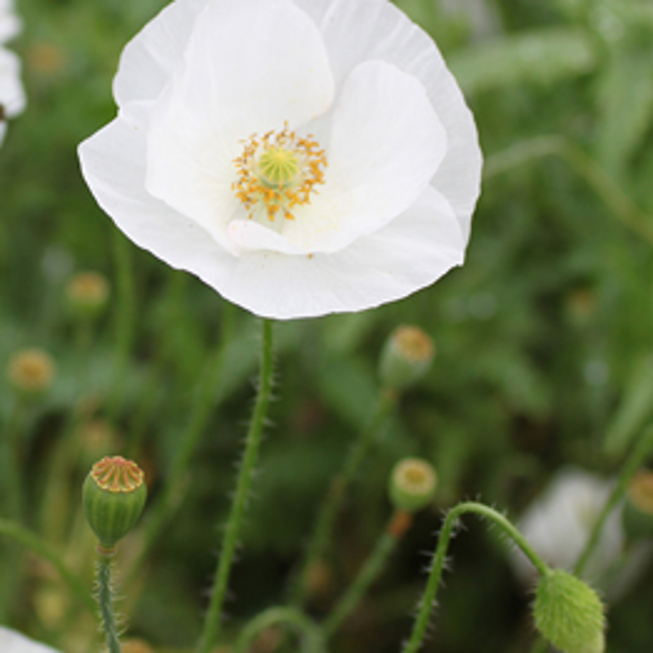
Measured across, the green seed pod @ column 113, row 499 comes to 12 millimetres.
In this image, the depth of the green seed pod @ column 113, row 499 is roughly 369 millimetres.
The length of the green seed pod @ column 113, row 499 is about 17 millimetres.
